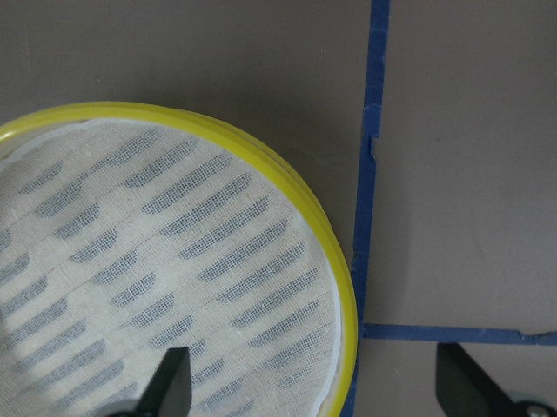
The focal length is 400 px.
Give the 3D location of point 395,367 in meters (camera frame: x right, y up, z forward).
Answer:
(0.073, -0.101, 0.257)

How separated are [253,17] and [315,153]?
8.0cm

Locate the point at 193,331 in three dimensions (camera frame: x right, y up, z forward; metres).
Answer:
(-0.049, -0.069, 0.228)

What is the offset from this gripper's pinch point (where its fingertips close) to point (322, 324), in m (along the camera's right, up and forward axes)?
(0.011, -0.005, 0.060)

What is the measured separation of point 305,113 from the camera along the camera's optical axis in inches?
8.95

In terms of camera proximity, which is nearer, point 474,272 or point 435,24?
point 435,24

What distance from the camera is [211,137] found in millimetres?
177

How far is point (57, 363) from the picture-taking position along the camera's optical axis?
232 mm

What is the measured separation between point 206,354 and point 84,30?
19.2cm

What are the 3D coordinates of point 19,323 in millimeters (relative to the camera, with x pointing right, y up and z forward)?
(-147, -65, 227)

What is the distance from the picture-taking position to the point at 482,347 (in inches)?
10.00

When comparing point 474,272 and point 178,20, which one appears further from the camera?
point 474,272

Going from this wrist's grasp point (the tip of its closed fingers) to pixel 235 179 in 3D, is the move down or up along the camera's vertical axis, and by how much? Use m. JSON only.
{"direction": "up", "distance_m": 0.073}

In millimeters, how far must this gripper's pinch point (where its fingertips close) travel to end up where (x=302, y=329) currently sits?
64

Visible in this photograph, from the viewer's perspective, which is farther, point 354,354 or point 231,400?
point 231,400

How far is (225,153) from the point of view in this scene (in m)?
0.203

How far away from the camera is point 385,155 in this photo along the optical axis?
0.231 m

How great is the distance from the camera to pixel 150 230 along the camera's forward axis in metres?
0.217

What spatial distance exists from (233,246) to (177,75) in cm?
10.0

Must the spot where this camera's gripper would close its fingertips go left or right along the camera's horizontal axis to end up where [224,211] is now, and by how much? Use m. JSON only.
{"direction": "left", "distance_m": 0.041}

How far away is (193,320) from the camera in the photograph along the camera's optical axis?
8.94 inches

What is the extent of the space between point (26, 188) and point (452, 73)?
23.7 cm

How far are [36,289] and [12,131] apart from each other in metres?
0.090

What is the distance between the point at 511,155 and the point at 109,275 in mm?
236

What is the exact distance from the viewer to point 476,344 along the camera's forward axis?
25.4cm
